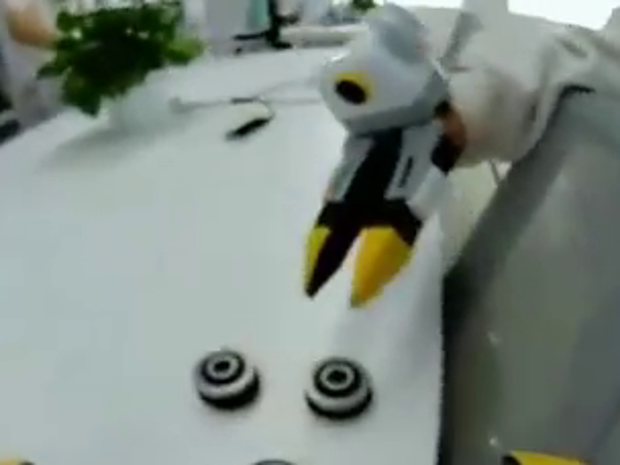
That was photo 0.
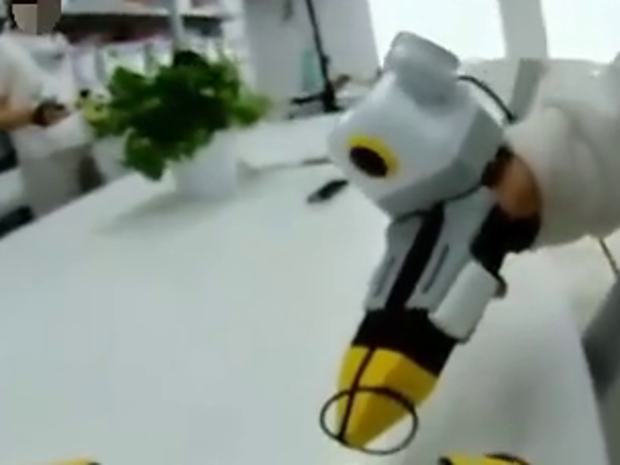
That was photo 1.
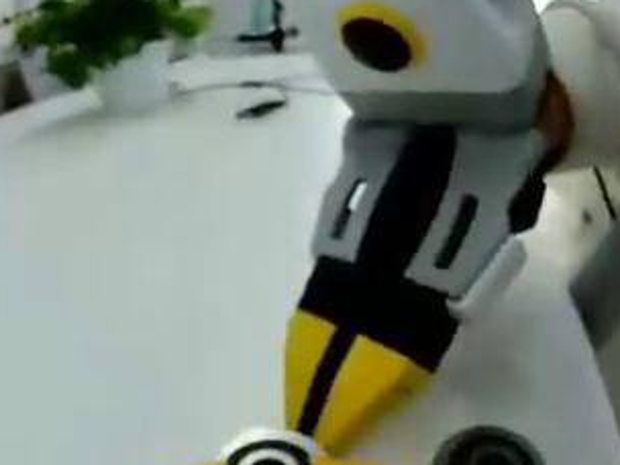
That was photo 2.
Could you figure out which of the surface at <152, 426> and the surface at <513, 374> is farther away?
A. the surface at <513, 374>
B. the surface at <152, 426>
A
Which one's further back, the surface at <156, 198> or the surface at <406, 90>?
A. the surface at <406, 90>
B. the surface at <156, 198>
B
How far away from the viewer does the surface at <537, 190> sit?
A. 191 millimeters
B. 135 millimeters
B
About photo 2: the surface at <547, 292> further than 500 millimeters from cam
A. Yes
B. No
B
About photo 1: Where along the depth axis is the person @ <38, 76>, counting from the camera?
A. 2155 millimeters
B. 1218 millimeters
B
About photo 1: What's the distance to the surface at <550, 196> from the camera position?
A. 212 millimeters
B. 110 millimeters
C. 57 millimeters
A
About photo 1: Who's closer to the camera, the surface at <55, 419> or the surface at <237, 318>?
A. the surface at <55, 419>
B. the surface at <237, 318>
A
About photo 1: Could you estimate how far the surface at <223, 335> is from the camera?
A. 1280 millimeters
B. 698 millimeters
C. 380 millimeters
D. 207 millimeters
C
